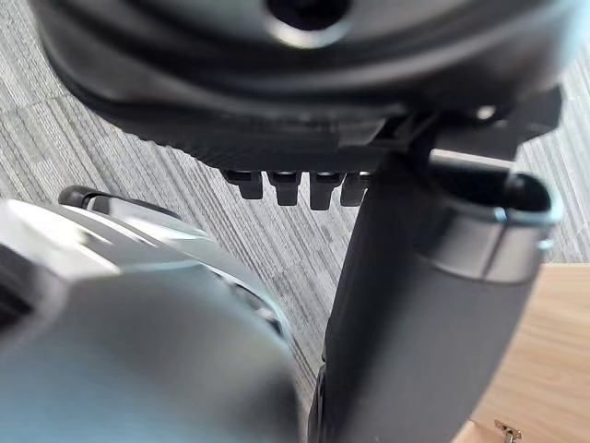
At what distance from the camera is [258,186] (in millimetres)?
139

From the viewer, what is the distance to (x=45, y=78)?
45.7cm

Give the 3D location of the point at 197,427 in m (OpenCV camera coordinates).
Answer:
(-0.035, 0.062, 0.089)

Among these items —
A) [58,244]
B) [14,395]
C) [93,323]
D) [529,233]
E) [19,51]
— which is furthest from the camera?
[19,51]

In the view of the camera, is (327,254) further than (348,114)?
Yes

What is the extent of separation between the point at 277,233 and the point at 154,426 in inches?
21.11

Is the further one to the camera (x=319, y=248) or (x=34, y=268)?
(x=319, y=248)

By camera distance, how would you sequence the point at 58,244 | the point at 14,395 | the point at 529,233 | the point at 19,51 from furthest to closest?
the point at 19,51
the point at 58,244
the point at 14,395
the point at 529,233

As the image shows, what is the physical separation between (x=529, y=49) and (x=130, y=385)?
0.400 ft

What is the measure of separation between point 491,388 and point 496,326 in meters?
0.78

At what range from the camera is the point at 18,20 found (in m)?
0.44

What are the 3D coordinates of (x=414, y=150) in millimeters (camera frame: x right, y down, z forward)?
(18, -14, 46)

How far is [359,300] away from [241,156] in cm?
4.4

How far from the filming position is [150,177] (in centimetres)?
51.9

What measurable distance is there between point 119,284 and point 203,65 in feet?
0.34

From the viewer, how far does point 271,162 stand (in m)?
0.07

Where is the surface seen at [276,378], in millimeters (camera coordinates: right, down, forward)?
(-14, 67, 129)

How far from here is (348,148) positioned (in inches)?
2.12

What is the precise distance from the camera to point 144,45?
0.04 metres

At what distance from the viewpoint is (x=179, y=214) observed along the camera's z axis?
0.54 metres

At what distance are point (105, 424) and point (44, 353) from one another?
0.091ft

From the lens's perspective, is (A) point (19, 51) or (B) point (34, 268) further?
(A) point (19, 51)

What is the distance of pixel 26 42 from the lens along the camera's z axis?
44.5 cm
